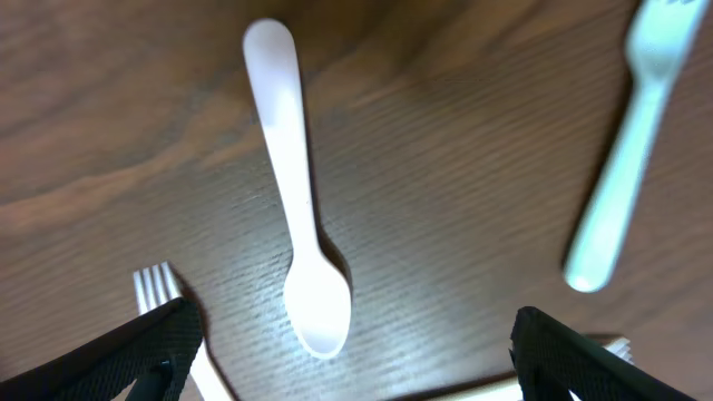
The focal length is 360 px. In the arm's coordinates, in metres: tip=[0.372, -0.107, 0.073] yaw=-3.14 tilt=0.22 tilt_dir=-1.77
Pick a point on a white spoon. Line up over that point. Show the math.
White spoon: at (318, 295)
Where the gripper would land: (346, 231)
Gap right in the image ≈ -0.014 m
Gap up in the image ≈ -0.031 m
Image right, in the arm's axes = (cos(yaw), sin(yaw)) = (cos(-3.14), sin(-3.14)) = (-1.000, -0.002)
Image up, in the arm's axes = (-sin(yaw), cos(yaw)) = (0.002, -1.000)
Move = gap right × image right + gap up × image up = -0.014 × (-1.000, -0.002) + (-0.031) × (0.002, -1.000) = (0.014, 0.031) m
Target = tip + move = (0.372, -0.107) + (0.014, 0.031) = (0.386, -0.076) m
Length of the move = √(0.014² + 0.031²) = 0.034 m
Lined up before the move (within 0.02 m)? 0.034 ≥ 0.02, so no
